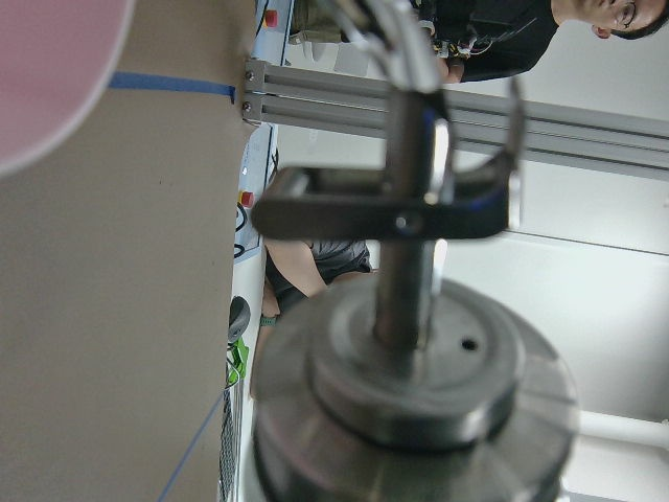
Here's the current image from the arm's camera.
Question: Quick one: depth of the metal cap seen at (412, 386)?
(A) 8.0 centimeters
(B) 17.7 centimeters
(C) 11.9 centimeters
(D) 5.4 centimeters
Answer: (C) 11.9 centimeters

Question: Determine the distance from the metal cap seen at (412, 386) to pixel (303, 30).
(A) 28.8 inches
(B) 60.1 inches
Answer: (B) 60.1 inches

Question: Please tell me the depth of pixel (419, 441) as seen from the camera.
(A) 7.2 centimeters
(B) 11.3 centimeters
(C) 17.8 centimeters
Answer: (B) 11.3 centimeters

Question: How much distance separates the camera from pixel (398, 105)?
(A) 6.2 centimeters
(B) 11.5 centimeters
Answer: (B) 11.5 centimeters

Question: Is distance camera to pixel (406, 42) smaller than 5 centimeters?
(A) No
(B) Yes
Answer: (A) No

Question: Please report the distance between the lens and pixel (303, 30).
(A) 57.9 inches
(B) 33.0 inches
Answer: (A) 57.9 inches

